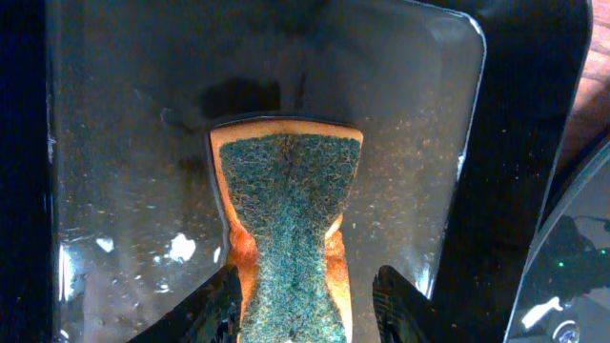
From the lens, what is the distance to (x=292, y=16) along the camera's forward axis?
119 mm

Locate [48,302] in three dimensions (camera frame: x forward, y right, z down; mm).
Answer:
(120, -102, 51)

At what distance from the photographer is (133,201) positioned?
121mm

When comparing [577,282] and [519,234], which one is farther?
[577,282]

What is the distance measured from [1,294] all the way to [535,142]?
0.194 meters

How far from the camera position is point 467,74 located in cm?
14.0

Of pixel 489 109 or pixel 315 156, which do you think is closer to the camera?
pixel 315 156

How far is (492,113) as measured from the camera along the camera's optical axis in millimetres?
136

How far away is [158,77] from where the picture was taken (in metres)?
0.114

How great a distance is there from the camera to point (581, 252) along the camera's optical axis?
0.179 m

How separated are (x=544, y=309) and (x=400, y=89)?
16.2cm

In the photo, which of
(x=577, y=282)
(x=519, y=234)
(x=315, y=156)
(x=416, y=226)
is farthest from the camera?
(x=577, y=282)

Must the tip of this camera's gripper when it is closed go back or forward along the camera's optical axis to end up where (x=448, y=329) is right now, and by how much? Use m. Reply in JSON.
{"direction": "back", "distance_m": 0.036}

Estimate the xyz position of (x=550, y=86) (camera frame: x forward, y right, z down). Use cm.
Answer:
(11.4, 9.0, -3.2)

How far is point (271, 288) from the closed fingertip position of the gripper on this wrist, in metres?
0.017

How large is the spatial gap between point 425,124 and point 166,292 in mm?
136

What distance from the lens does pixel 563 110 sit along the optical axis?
4.29 inches

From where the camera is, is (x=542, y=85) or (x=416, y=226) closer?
(x=542, y=85)

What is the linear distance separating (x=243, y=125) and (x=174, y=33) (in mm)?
46

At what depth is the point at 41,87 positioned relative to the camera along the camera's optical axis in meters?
0.104

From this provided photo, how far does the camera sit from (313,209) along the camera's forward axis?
104mm

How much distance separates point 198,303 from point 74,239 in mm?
83

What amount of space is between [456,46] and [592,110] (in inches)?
3.68

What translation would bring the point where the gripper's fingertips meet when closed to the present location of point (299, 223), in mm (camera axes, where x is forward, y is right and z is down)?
(9, -2, -17)

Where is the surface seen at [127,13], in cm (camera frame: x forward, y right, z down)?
(10.7, -6.3, -5.5)

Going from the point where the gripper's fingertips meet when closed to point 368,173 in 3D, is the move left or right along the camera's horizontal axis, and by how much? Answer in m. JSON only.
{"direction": "right", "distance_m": 0.028}

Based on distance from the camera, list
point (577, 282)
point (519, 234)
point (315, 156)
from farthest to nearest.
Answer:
point (577, 282) > point (519, 234) > point (315, 156)
